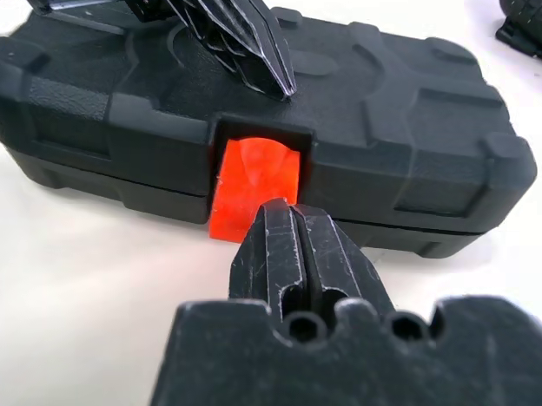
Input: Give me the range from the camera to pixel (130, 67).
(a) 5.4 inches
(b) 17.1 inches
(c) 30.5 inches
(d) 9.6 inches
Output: (a)
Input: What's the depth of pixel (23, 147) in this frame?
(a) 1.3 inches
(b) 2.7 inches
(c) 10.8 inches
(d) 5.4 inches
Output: (d)
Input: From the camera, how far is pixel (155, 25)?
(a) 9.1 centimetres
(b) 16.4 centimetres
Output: (b)
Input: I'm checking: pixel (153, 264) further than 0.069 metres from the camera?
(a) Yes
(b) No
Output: (a)
